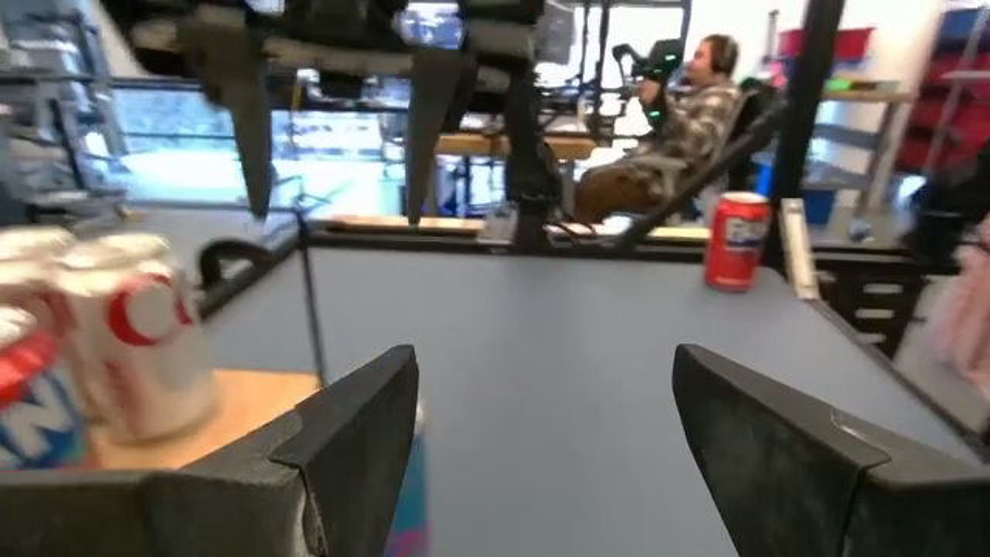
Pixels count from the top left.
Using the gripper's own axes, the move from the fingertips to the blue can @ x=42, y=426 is 7.9 inches to the left, 2.8 inches down and 3.0 inches forward.
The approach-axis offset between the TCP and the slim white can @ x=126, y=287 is 6.5 inches.
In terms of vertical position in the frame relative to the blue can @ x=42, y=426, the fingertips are further up.
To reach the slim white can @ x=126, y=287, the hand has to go left.
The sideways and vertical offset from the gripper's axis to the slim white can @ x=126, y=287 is 8.7 inches to the left and 1.6 inches down.
